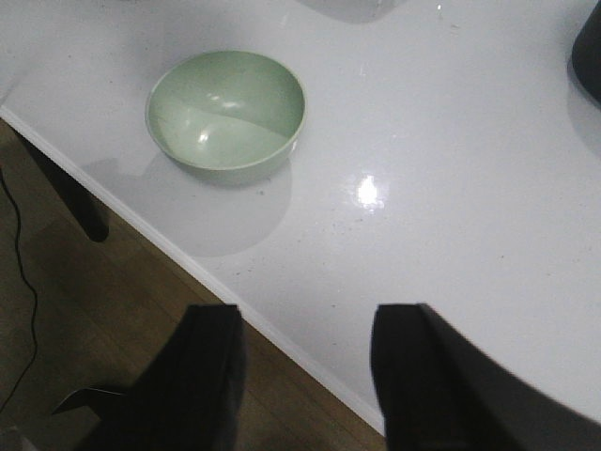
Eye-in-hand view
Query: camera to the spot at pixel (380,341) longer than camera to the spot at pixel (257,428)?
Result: nope
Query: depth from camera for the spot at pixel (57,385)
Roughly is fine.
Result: roughly 1060 mm
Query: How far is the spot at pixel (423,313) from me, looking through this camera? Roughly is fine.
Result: roughly 103 mm
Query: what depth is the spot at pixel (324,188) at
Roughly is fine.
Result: roughly 415 mm
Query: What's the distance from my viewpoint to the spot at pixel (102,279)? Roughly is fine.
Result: roughly 1185 mm
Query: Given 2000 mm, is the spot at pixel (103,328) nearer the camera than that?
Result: yep
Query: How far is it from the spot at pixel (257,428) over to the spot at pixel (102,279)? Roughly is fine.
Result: roughly 536 mm
